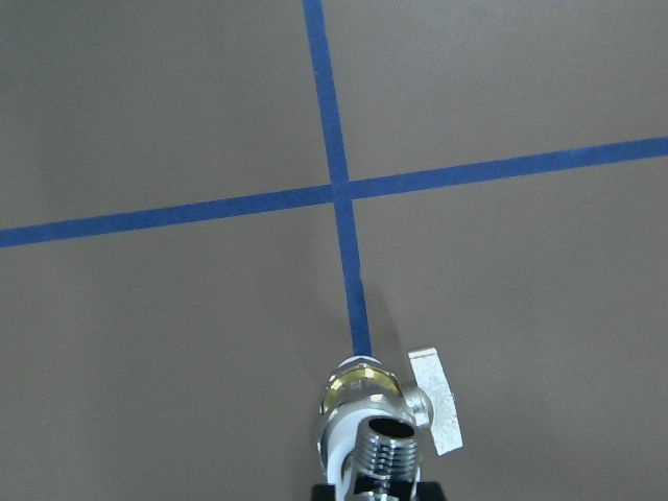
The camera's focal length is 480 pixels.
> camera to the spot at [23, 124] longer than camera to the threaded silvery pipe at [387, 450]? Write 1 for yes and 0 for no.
1
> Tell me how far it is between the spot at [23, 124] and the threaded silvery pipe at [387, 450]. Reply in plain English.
Close to 26.3 centimetres.
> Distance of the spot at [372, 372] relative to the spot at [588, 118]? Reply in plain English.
~17.4 centimetres
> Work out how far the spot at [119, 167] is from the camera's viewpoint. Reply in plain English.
26.7 centimetres or so.
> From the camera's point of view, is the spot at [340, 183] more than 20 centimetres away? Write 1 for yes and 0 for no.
1
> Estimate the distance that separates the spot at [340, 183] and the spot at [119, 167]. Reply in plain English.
approx 12.3 centimetres
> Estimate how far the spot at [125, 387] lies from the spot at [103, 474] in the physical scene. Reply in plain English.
Estimated: 5.2 centimetres.
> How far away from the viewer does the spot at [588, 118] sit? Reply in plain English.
Approximately 25.4 centimetres.
